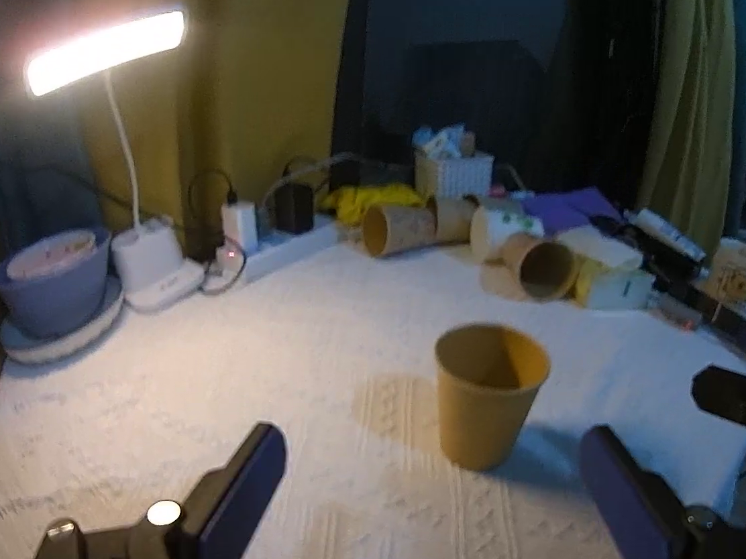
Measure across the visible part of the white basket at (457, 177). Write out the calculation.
Actual size ≈ 11.8 cm
Edges: (415, 174), (492, 174)
Size in the image = 492 − 415 = 77 px
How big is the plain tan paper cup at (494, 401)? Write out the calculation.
Actual size ≈ 9.1 cm
Edges: (491, 325), (498, 464)
Size in the image = √((498 − 491)² + (464 − 325)²) = 139 px
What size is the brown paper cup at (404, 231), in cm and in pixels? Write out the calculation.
Actual size ≈ 9.8 cm
Edges: (361, 231), (435, 231)
Size in the image = 435 − 361 = 74 px
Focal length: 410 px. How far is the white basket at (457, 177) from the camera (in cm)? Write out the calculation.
Depth = focal length × actual size / size in the image = 410 × 11.8 / 77 = 62.8 cm
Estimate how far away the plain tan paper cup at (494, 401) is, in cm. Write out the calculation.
Depth = focal length × actual size / size in the image = 410 × 9.1 / 139 = 26.8 cm
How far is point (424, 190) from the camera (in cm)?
62.0
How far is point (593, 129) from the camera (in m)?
1.025
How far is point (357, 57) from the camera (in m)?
0.537
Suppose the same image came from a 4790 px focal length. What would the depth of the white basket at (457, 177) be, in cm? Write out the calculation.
Depth = focal length × actual size / size in the image = 4790 × 11.8 / 77 = 734.1 cm
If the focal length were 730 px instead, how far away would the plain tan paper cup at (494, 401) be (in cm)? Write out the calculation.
Depth = focal length × actual size / size in the image = 730 × 9.1 / 139 = 47.8 cm
